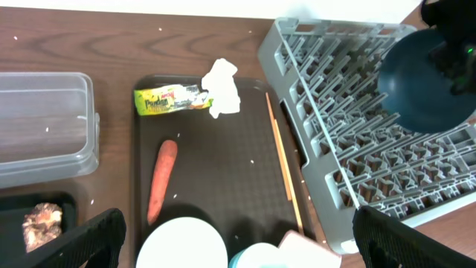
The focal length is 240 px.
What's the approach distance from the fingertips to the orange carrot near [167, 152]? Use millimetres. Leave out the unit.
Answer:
275
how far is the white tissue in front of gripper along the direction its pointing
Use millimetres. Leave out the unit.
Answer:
427
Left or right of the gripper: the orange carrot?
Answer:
left
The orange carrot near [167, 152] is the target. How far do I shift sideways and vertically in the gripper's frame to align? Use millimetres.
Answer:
119 to the left; 130 down
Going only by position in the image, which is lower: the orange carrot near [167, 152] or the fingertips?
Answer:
the fingertips
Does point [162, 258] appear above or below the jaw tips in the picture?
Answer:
below
